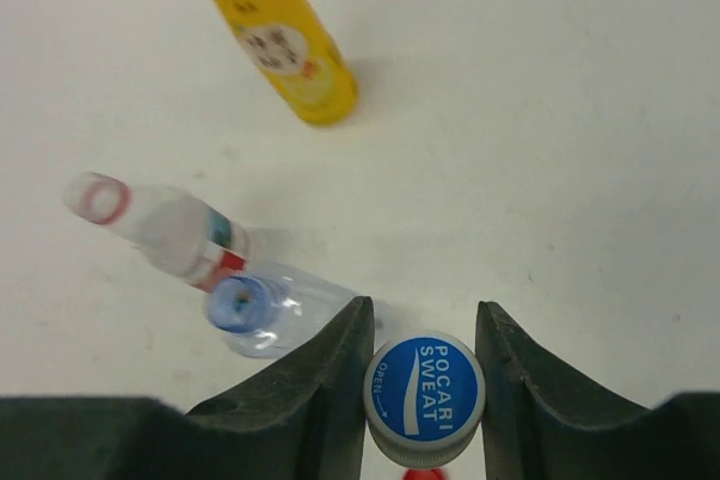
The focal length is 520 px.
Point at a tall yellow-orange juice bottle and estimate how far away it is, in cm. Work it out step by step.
Position in the image: (284, 41)
Edge pixels: (247, 53), (312, 10)
Size in the image = √((312 − 247)² + (53 − 10)²) = 78 px
Real size ≈ 5.8 cm
Distance = focal length × real size ÷ size in the image = 520 × 5.8 ÷ 78 = 38.7 cm
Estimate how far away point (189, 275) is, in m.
0.396
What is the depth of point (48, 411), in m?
0.033
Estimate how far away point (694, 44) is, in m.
0.429
